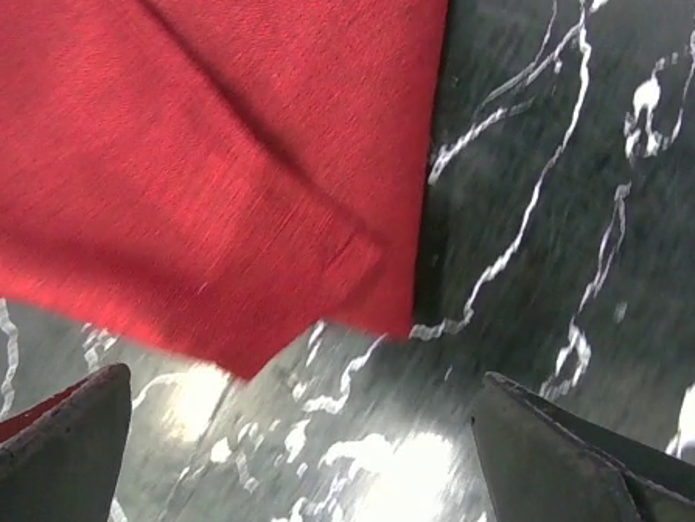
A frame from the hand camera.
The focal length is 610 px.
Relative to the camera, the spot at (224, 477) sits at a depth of twenty-one centimetres.
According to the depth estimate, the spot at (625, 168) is seventeen centimetres from the camera.
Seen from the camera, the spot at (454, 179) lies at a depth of nineteen centimetres.
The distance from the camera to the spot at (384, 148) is seventeen centimetres.
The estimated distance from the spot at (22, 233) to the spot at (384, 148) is twelve centimetres.
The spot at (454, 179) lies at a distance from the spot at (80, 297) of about twelve centimetres.
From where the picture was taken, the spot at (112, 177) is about twenty centimetres away.
